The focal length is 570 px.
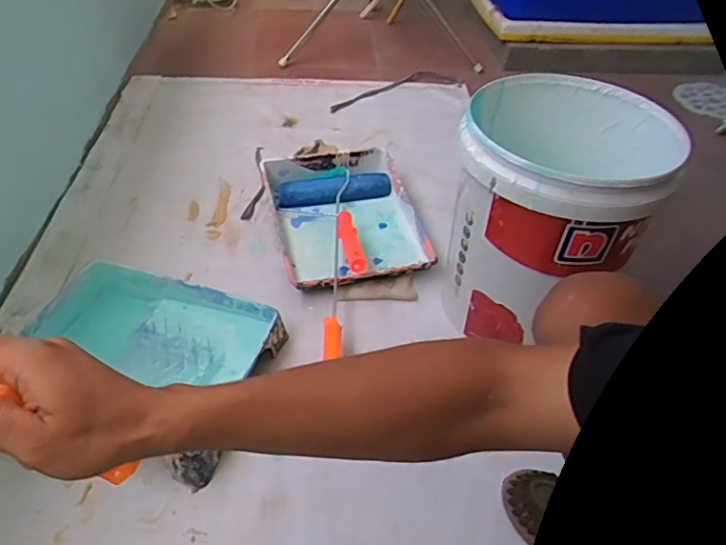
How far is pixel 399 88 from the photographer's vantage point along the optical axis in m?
1.491

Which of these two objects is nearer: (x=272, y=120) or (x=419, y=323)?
(x=419, y=323)

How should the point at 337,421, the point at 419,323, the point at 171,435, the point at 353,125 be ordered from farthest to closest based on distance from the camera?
the point at 353,125, the point at 419,323, the point at 337,421, the point at 171,435

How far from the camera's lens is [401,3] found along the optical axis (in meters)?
1.701

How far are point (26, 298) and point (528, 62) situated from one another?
133.6 cm

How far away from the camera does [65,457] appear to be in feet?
1.009

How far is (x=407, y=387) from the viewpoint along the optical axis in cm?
37.9

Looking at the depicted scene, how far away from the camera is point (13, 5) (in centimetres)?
115.0

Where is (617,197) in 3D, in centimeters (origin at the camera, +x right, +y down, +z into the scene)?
(30.1, -8.8, 66.9)

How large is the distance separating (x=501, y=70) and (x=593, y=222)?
1.030 meters

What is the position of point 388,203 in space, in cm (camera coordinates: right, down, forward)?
(5.0, -13.7, 112.4)

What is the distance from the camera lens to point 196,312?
89.6 centimetres

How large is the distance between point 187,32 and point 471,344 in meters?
1.598

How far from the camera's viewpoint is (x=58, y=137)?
118.0 centimetres

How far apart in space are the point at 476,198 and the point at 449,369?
0.427 m

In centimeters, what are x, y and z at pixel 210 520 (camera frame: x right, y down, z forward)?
(-18.8, 30.5, 69.6)

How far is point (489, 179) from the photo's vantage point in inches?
28.31

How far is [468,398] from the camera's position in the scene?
382mm

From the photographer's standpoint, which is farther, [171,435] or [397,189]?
[397,189]

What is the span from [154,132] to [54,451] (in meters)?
1.120

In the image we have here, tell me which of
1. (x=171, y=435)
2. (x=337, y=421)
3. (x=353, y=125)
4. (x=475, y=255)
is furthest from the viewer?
(x=353, y=125)

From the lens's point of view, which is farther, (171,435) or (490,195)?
(490,195)

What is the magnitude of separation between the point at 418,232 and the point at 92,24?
37.54 inches
